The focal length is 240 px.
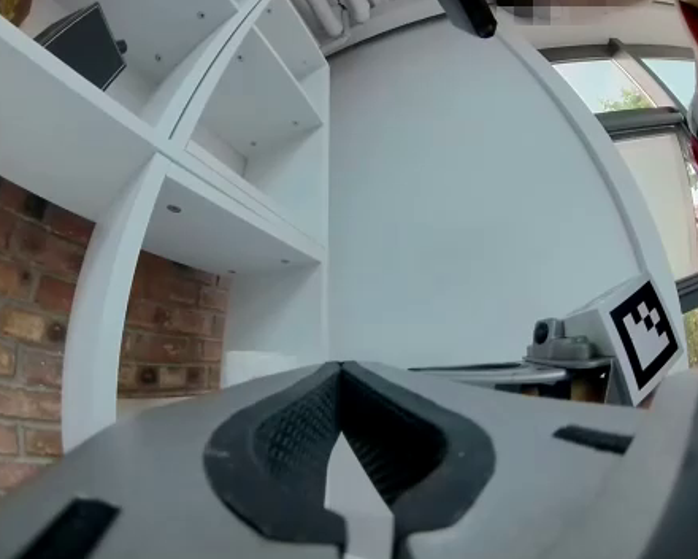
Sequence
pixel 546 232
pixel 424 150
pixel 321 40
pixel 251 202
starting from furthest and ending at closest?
pixel 321 40, pixel 424 150, pixel 546 232, pixel 251 202

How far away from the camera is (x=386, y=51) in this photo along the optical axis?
3.326ft

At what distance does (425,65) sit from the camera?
2.903 feet

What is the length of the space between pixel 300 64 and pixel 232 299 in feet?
2.335

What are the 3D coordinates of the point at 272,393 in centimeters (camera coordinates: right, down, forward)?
(-2.7, 4.2, 8.2)

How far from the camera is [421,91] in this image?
856 mm

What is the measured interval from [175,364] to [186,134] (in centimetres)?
44.5

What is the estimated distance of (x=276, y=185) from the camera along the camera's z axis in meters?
0.486

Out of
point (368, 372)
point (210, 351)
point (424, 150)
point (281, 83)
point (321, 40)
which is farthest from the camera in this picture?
point (321, 40)

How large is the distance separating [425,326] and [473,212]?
0.376 m

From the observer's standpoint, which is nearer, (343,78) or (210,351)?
(210,351)

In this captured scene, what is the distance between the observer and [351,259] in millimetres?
798

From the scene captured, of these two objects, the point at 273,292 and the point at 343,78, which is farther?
the point at 343,78

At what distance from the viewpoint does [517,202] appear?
62.7cm

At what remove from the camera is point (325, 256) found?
407mm

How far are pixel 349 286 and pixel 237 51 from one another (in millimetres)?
681

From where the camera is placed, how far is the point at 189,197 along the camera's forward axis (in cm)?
19.0

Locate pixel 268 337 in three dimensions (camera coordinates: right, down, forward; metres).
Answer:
(-0.135, 0.101, 0.395)

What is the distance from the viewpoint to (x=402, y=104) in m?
0.875

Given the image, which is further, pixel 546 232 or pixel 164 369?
pixel 546 232

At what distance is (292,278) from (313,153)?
27.9 centimetres

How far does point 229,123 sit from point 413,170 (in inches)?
24.26

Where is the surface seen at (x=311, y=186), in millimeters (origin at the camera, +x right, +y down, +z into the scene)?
(-73, -182, 442)
